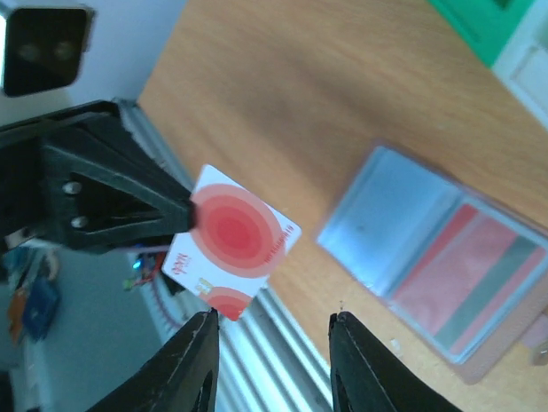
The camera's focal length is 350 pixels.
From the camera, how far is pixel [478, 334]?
21.5 cm
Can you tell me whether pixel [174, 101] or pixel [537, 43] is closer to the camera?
pixel [537, 43]
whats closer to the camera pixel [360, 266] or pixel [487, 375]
pixel [487, 375]
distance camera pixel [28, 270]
75.9 cm
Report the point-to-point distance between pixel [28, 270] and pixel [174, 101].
55.7 cm
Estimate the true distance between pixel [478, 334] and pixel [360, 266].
8.7 cm
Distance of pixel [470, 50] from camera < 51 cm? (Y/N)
Y
